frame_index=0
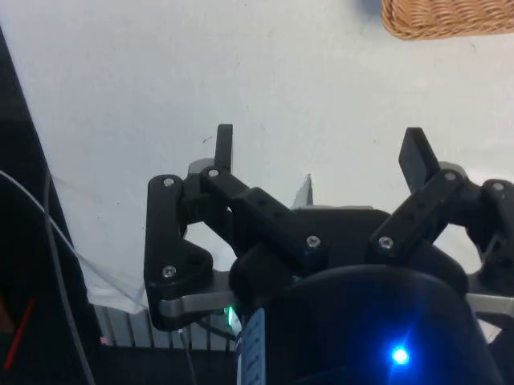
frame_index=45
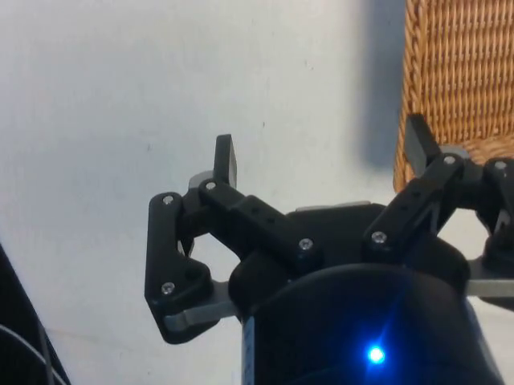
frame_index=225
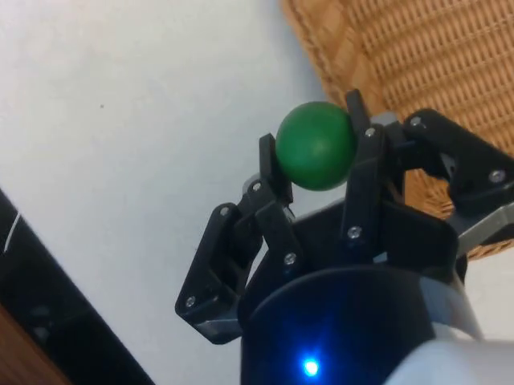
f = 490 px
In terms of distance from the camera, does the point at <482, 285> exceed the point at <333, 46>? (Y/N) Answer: Y
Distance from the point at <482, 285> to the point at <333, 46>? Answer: about 313 mm
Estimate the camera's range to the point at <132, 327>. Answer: about 652 mm
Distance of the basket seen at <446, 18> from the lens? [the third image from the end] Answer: about 484 mm
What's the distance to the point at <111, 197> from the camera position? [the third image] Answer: about 525 mm
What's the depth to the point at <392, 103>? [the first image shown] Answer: about 612 mm
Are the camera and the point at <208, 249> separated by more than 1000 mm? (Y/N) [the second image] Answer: N
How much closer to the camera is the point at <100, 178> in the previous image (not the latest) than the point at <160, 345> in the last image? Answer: 167 mm
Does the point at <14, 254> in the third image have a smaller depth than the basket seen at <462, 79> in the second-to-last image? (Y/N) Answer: N
